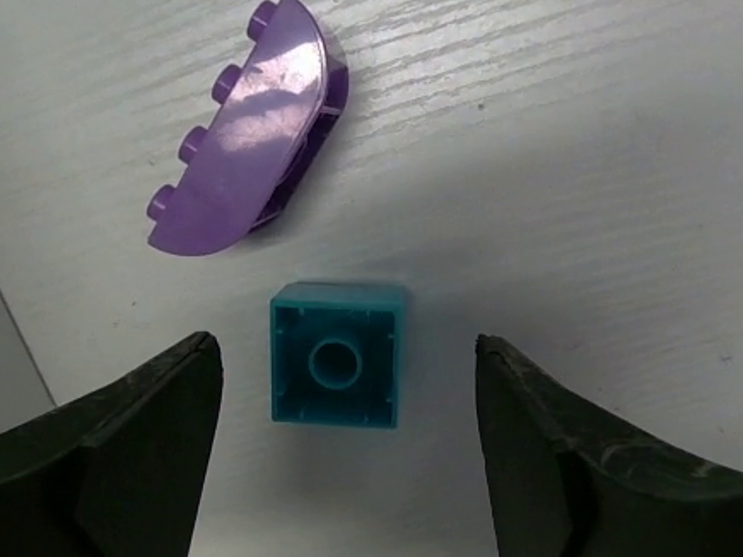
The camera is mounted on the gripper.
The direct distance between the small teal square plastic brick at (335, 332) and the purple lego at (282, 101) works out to 0.06 metres.
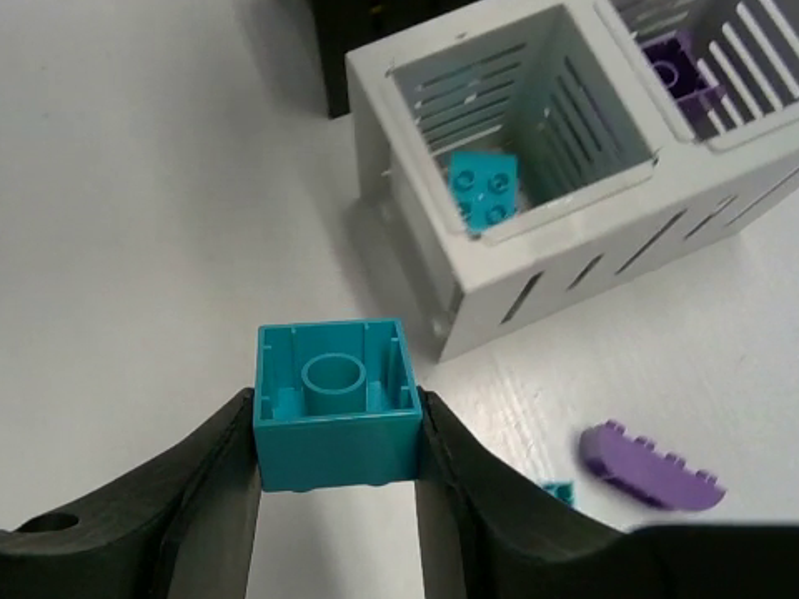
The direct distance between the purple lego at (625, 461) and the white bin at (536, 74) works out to 0.18 metres.
